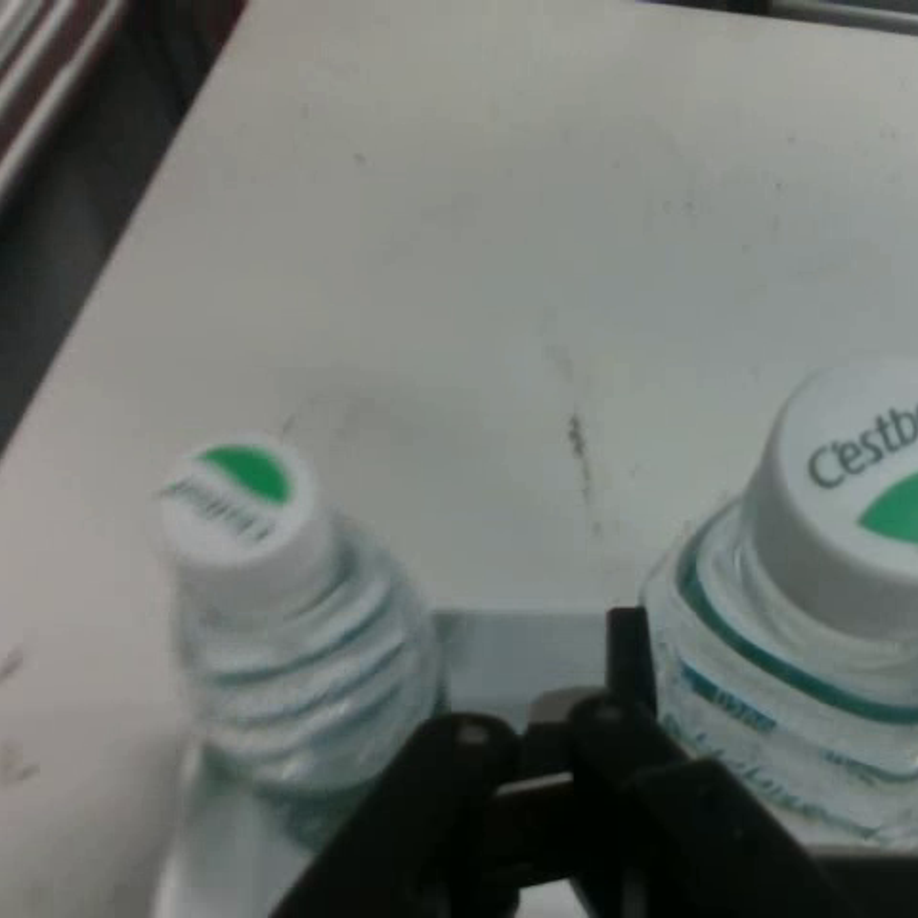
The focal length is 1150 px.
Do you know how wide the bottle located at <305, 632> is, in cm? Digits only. 5
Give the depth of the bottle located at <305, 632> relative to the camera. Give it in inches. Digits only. 9
